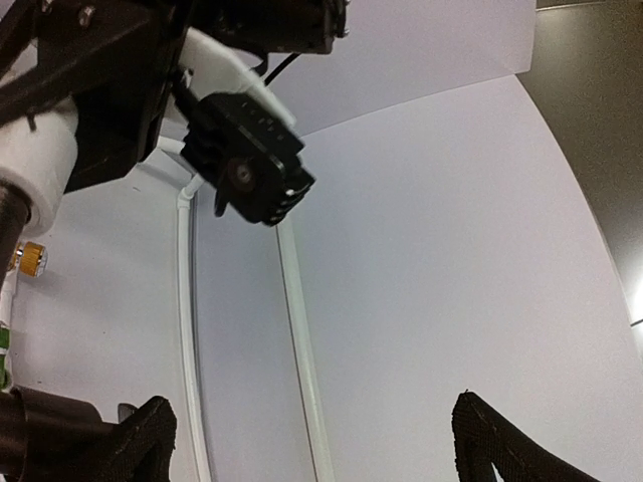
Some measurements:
Report the depth value at pixel x=170, y=78. (in centimetres)
13.3cm.
Work out how far the dark faucet near x=40, y=432 is from the camera's viewpoint. (in centimetres)
5.5cm.
Tell me how far it is between pixel x=170, y=78 and the dark faucet near x=40, y=432. (in centimetres)
14.1cm.
